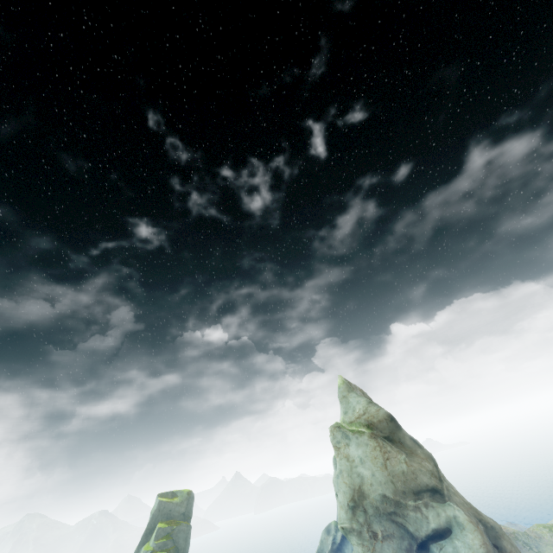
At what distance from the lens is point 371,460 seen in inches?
1307

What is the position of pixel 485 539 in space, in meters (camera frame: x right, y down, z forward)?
(19.67, 24.80, 26.06)

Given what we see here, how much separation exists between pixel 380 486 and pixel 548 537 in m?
39.9

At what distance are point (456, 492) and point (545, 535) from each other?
32.9m

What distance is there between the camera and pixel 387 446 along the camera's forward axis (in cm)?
3400

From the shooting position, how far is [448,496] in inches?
1185

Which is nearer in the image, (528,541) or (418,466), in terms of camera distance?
(418,466)

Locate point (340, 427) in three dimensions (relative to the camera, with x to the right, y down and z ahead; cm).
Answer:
(863, 2021, 3706)

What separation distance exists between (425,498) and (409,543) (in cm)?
453

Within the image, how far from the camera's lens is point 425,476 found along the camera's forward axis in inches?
1241

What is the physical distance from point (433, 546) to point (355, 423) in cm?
1295

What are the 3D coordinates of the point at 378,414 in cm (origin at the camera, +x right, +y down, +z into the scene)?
(1372, 1847, 3706)

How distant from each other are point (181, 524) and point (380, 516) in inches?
1437

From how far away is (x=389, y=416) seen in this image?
1444 inches

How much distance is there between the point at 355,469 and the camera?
33406 mm

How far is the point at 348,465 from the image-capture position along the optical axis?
34.1 meters

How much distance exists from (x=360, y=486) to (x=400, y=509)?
4334mm

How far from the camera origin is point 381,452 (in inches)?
1318

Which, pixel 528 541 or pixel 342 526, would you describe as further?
pixel 528 541

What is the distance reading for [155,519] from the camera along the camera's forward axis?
4825 centimetres

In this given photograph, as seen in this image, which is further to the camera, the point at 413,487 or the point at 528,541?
the point at 528,541
